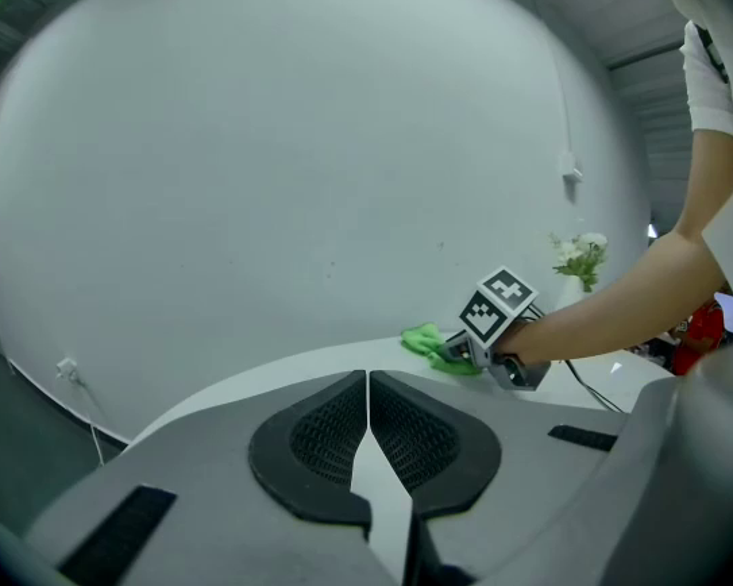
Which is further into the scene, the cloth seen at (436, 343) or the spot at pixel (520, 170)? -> The spot at pixel (520, 170) is farther.
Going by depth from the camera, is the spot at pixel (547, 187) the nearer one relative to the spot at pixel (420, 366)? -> no
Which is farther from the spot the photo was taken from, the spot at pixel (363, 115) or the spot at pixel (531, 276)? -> The spot at pixel (531, 276), I'd say.
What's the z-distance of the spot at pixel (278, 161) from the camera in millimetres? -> It's 340 mm away.
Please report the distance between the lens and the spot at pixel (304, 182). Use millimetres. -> 362 mm, roughly.
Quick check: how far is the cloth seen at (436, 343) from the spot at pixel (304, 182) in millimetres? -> Estimated: 411 mm.
